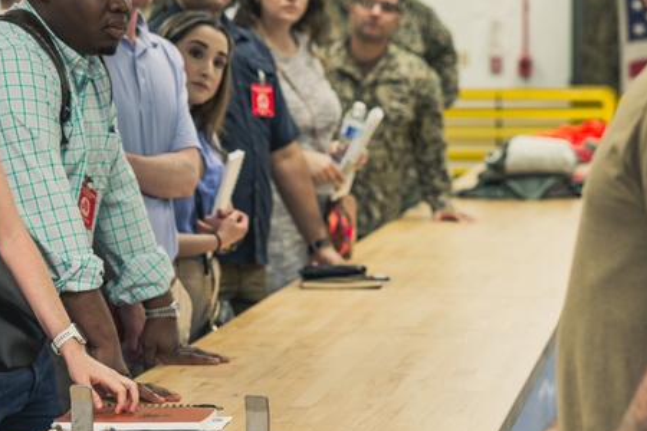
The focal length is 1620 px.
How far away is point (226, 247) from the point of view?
3.93 meters

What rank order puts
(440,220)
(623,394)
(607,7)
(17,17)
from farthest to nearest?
(607,7) > (440,220) > (17,17) > (623,394)

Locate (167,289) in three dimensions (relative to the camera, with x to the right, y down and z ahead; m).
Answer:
(-0.31, 0.15, 3.21)

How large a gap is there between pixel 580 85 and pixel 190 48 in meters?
8.63

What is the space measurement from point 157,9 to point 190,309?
173 centimetres

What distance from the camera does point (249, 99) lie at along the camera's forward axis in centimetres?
438

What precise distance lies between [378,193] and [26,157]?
3.21 meters

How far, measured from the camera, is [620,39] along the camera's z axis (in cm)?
1193

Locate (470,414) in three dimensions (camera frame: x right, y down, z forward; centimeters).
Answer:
(25, 34, 279)

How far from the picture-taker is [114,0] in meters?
2.88

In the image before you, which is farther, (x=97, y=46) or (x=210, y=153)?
(x=210, y=153)

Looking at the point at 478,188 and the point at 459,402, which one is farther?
the point at 478,188

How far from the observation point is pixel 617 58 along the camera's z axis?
1214cm

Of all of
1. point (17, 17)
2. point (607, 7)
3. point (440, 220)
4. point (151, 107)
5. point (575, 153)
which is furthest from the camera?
point (607, 7)

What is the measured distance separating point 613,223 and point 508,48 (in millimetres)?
11348

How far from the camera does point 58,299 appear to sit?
272 cm

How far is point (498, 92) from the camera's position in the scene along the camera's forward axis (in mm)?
11646

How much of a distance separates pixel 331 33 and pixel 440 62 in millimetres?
2225

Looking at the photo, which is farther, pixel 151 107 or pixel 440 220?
pixel 440 220

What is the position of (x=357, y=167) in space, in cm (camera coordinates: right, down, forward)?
(11, -15, 512)

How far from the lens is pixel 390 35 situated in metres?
5.71

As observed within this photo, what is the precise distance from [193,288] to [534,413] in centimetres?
87

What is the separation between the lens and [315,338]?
348 centimetres
